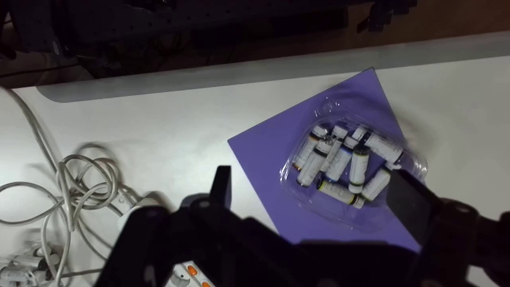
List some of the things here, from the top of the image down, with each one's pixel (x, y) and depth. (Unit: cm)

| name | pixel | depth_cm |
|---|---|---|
| small white vial | [318, 132] | 45.5 |
| small white vial | [339, 133] | 44.5 |
| purple square sheet | [262, 150] | 49.7 |
| small white vial | [391, 152] | 43.2 |
| small white vial | [360, 158] | 43.5 |
| small white vial | [340, 162] | 45.3 |
| small white vial | [311, 168] | 46.1 |
| small white vial | [340, 193] | 46.9 |
| coiled white cable | [76, 197] | 56.5 |
| clear plastic bag | [358, 213] | 49.6 |
| small white vial | [38, 252] | 60.6 |
| small white vial | [33, 262] | 58.2 |
| clear plastic bag | [27, 267] | 57.7 |
| small white vial | [7, 273] | 57.1 |

